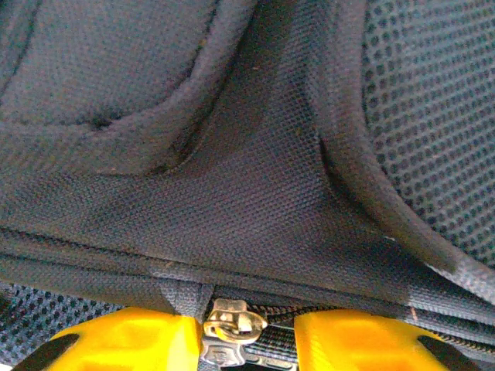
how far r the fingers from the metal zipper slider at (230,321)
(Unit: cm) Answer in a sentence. The metal zipper slider at (230,321) lies roughly 1.7 centimeters from the fingertips.
